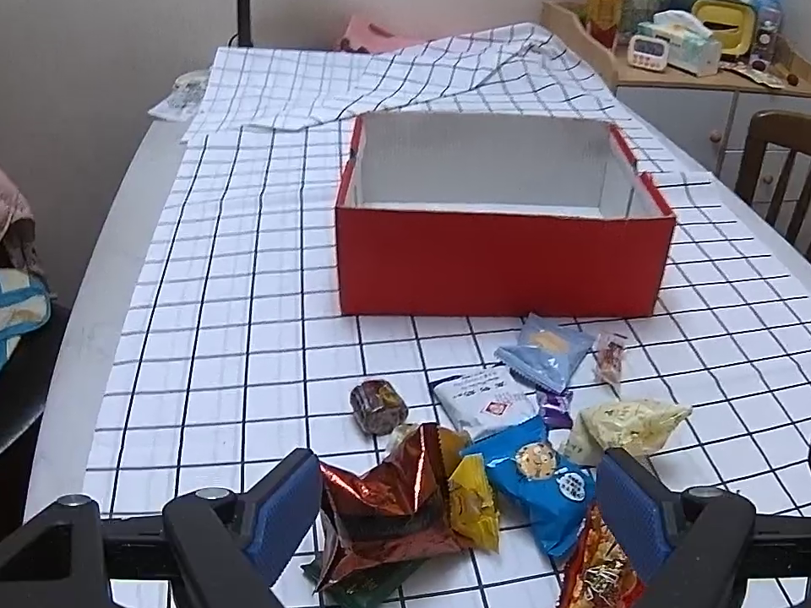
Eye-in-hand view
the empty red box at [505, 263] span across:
28.6 centimetres
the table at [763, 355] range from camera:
53.6 centimetres
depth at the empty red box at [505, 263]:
52.0 centimetres
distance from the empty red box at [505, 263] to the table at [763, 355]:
25.6 centimetres
